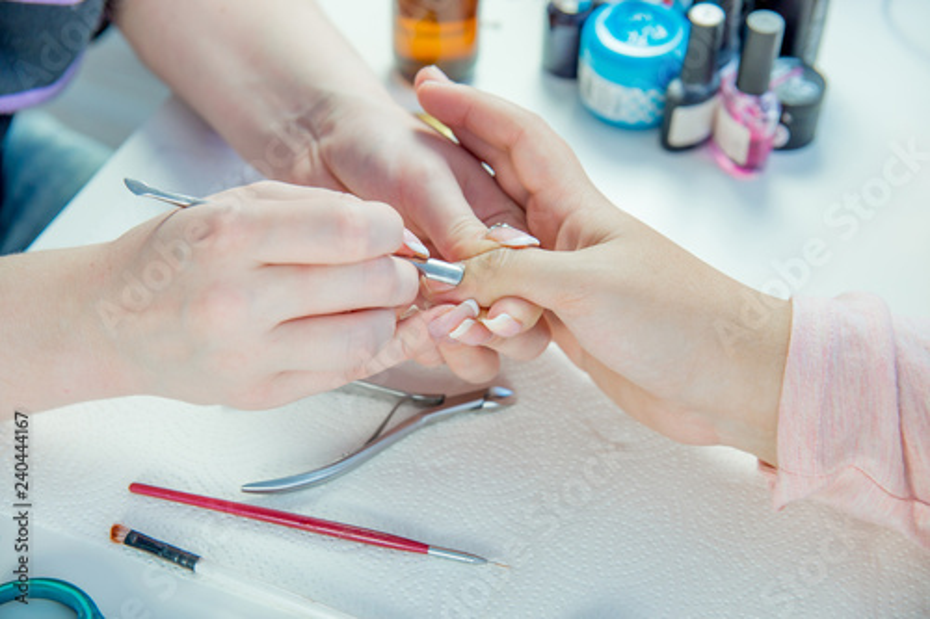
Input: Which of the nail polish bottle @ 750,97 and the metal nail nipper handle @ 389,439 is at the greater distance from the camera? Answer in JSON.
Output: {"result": "nail polish bottle"}
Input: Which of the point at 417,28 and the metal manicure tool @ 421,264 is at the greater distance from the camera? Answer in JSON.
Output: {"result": "point at 417,28"}
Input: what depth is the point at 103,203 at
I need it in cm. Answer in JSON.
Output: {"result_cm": 56.4}
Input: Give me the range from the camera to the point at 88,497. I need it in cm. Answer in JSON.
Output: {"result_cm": 48.0}
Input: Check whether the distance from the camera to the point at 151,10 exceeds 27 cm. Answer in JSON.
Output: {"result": true}
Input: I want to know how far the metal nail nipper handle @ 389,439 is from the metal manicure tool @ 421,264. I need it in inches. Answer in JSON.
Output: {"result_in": 2.5}
